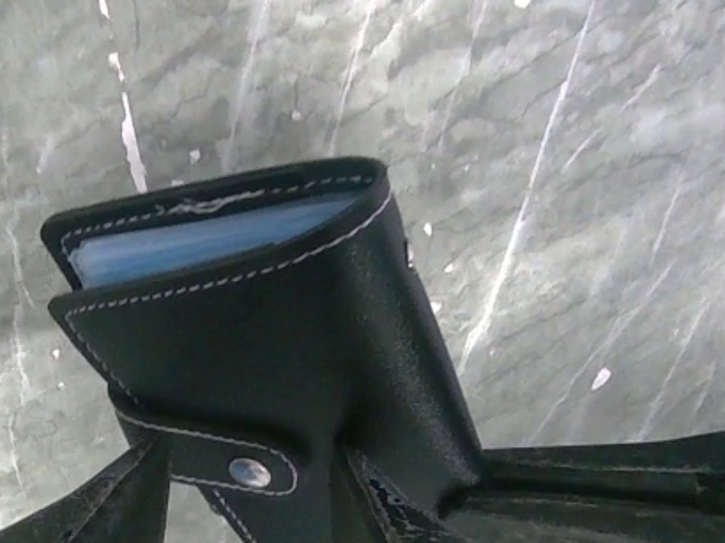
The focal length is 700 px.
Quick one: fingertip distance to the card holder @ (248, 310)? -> approx 4.1 centimeters
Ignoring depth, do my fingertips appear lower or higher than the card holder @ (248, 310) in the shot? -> lower
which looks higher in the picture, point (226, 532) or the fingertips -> the fingertips
